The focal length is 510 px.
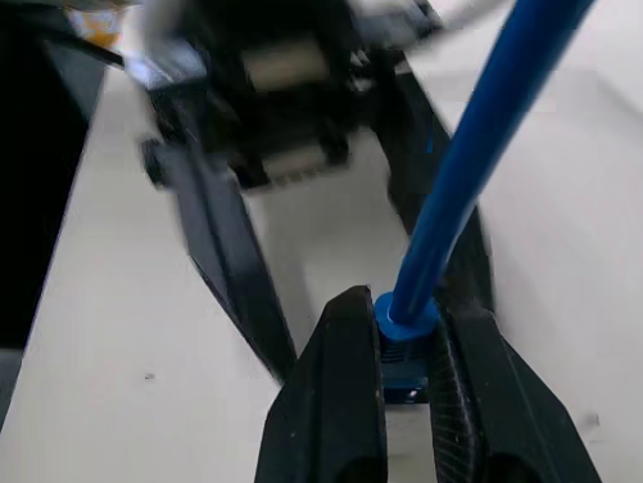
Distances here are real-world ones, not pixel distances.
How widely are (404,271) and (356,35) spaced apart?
7.7cm

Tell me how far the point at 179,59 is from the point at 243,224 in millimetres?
42

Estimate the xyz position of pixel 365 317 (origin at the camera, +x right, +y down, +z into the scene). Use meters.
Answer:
(0.007, 0.012, 0.078)

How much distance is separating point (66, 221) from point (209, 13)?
5.14 inches

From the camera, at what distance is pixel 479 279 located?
4.26 inches

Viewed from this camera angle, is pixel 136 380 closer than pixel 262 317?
No

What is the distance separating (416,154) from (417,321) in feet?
0.213

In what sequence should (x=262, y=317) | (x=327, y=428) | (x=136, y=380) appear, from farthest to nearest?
(x=136, y=380)
(x=262, y=317)
(x=327, y=428)

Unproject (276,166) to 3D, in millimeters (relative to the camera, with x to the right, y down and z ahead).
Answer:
(-12, -20, 137)

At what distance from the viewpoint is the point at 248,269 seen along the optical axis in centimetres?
11.2

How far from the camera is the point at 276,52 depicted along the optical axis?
0.396ft

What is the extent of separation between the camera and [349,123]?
13.6 centimetres

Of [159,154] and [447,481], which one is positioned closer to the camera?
[447,481]

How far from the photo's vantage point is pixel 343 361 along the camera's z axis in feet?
0.229

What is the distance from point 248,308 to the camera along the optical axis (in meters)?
0.110

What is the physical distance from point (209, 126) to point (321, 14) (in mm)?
38

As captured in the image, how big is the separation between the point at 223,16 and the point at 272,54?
0.044 ft

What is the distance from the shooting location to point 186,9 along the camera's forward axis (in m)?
0.119

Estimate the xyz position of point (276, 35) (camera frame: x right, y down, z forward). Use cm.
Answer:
(-1.0, -4.8, 12.0)

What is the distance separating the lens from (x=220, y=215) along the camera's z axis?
115 millimetres

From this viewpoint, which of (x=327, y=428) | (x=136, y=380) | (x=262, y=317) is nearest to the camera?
(x=327, y=428)

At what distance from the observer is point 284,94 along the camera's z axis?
0.125 metres
